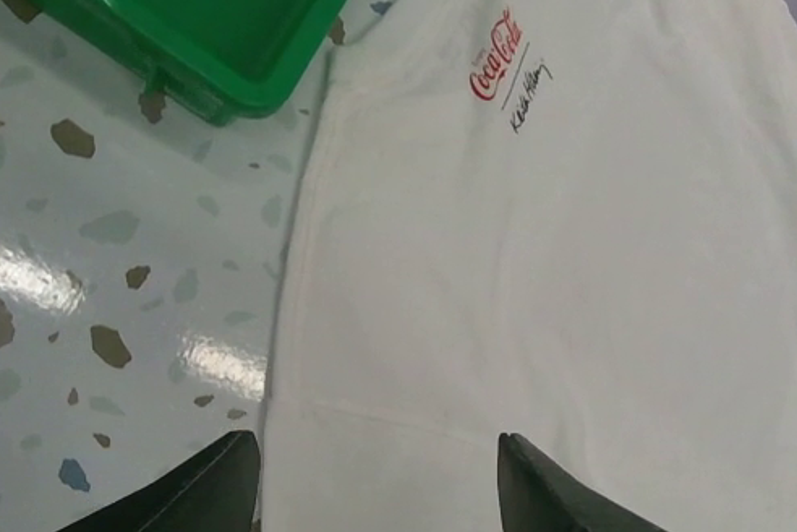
1. Is the claw hovering to the left of the green tray at (222, 25)? Return a boolean.
False
2. To avoid the off-white t-shirt at (603, 229), does the gripper go right or left?
left
3. Horizontally in the image, is the red-and-white chest graphic on the left or the right of the green tray at (222, 25)?
right
4. To reach the off-white t-shirt at (603, 229) in this image, which way should the red-and-white chest graphic go vertically?
down
5. To bring the green tray at (222, 25) over to the off-white t-shirt at (603, 229), does the robot need to move it down or up in the image?
down
6. do the fingertips undershoot the red-and-white chest graphic when the gripper goes 20 centimeters forward? Return a boolean.
True
